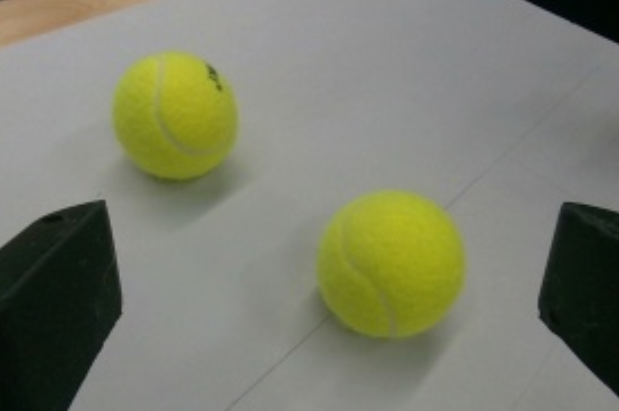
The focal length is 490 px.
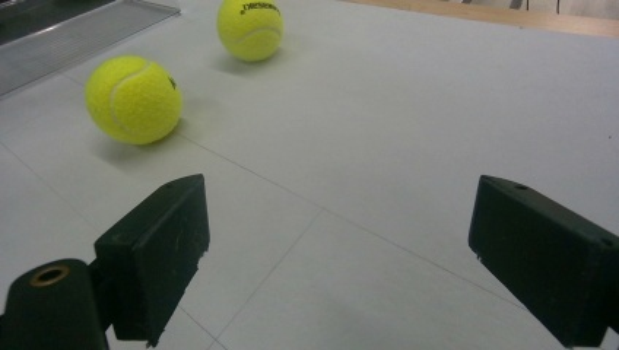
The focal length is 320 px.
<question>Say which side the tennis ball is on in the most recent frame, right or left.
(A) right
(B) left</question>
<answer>(B) left</answer>
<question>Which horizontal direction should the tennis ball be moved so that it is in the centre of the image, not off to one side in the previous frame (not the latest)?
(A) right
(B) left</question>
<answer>(A) right</answer>
